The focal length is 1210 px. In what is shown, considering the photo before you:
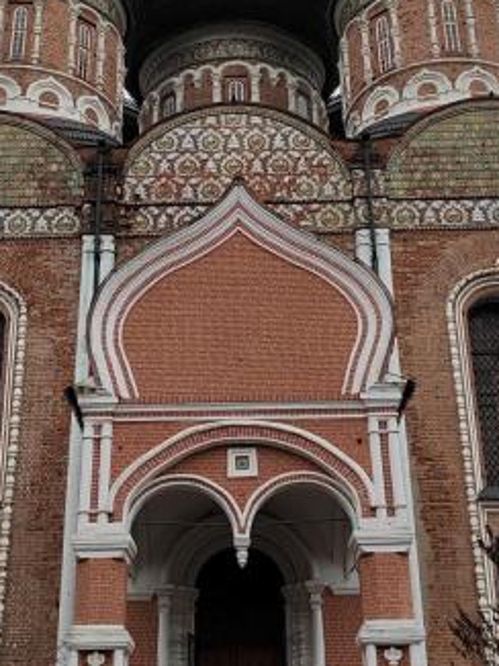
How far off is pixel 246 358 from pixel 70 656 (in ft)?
11.9

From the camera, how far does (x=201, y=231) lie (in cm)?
1411

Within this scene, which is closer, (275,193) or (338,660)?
(338,660)

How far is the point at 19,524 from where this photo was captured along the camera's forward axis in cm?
1420

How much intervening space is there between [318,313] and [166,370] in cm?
186

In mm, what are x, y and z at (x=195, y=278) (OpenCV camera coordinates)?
(-625, -630, 13878)

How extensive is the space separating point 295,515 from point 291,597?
0.98 meters

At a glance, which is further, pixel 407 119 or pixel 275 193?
pixel 407 119

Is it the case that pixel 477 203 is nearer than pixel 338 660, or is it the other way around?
pixel 338 660

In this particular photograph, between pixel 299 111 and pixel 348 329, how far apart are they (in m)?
10.8

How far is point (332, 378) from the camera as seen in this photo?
13.1 metres

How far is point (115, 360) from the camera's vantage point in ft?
43.1

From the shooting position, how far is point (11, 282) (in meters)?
15.6

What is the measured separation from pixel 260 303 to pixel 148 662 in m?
4.20

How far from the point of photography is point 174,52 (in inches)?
948

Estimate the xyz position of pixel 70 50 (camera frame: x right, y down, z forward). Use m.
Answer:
(-3.07, -4.86, 20.45)

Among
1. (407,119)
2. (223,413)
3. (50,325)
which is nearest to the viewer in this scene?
(223,413)

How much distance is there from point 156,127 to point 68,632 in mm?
7123

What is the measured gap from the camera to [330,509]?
1353 centimetres

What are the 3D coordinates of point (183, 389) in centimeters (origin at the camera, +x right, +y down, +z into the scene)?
(-72, 60, 1305)

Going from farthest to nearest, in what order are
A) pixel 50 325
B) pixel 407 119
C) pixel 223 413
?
pixel 407 119 > pixel 50 325 > pixel 223 413

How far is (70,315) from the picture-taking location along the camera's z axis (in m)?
15.3

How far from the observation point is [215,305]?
44.9 ft
